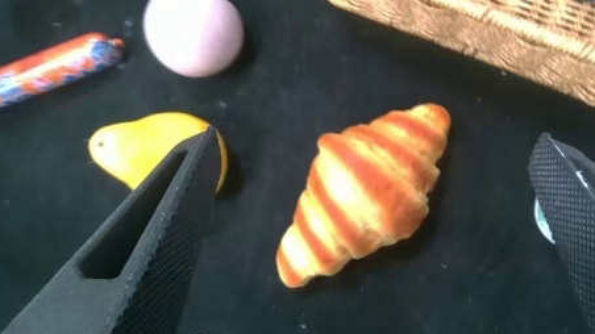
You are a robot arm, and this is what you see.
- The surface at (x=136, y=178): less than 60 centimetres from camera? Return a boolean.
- True
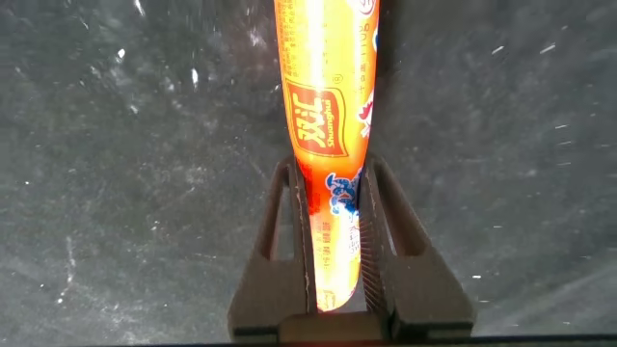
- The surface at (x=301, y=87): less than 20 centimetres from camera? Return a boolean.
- True
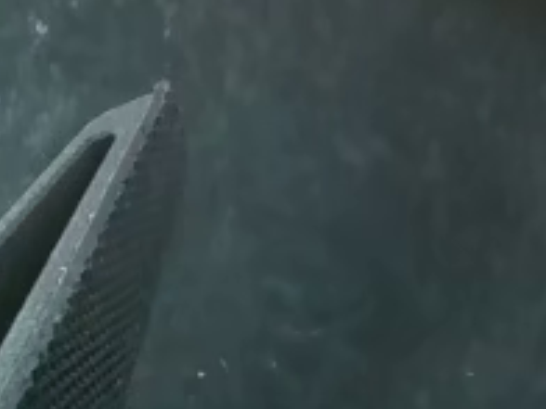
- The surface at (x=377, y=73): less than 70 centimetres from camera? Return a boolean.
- True
